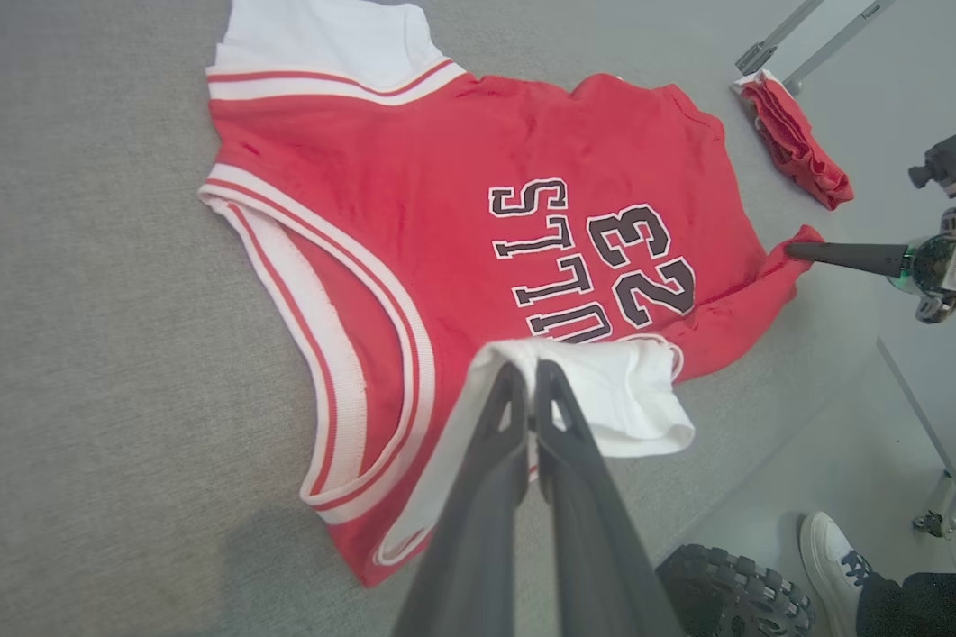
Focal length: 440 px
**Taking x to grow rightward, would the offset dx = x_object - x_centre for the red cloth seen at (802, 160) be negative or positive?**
positive

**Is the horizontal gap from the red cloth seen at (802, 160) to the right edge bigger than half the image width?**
no

